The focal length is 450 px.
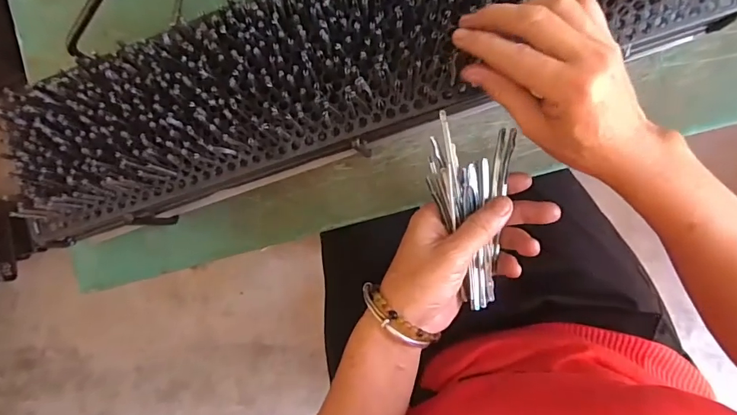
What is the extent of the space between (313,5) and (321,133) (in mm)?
96

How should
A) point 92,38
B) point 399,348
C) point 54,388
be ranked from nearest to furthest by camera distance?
1. point 399,348
2. point 92,38
3. point 54,388

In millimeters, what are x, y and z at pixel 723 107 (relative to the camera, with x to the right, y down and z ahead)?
(325, -91, 409)

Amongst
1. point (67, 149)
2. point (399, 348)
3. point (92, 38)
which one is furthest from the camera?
point (92, 38)

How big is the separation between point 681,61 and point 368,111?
11.81 inches

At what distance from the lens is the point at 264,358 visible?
3.666 feet

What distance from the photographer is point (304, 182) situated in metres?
0.461

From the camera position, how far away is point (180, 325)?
1.148 metres

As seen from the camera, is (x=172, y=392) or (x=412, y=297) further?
(x=172, y=392)

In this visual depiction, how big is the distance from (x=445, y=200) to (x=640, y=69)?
0.251 metres

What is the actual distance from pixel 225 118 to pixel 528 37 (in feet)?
0.723

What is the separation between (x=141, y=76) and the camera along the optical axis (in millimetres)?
351

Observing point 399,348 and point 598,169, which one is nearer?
point 598,169

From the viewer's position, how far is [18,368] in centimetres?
120.9

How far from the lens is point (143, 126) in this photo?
35.0 cm

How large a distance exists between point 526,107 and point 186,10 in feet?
1.270

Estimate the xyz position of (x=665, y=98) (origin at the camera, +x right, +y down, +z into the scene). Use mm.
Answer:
(273, -101, 411)

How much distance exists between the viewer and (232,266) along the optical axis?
43.05 inches

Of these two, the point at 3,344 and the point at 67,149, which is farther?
the point at 3,344

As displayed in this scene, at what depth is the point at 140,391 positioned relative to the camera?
3.869ft

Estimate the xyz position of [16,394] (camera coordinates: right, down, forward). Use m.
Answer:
(-0.971, 0.516, 1.234)

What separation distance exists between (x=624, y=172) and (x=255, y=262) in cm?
94.1

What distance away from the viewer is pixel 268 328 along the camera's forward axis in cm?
111.4
